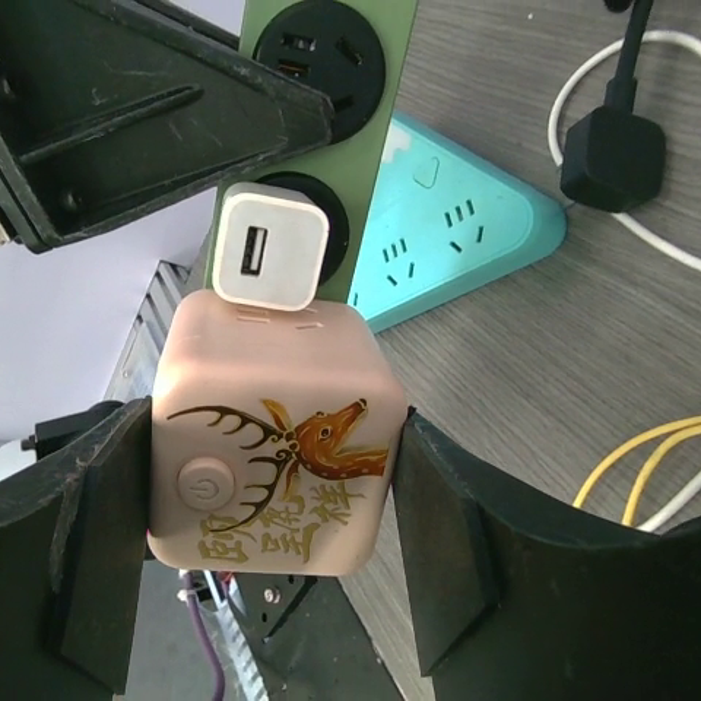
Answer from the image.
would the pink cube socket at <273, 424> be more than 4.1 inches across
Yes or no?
no
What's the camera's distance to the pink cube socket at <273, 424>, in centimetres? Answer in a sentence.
In this image, the depth of the pink cube socket at <273, 424> is roughly 12.1 centimetres.
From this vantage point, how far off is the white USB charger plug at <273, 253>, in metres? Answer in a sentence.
The distance from the camera to the white USB charger plug at <273, 253> is 0.140 metres.
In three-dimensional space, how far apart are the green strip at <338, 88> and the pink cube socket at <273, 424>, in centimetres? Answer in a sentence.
The distance separating the green strip at <338, 88> and the pink cube socket at <273, 424> is roughly 9.4 centimetres.
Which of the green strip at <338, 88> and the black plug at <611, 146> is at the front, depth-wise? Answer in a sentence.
Of the green strip at <338, 88> and the black plug at <611, 146>, the shallower in depth is the green strip.
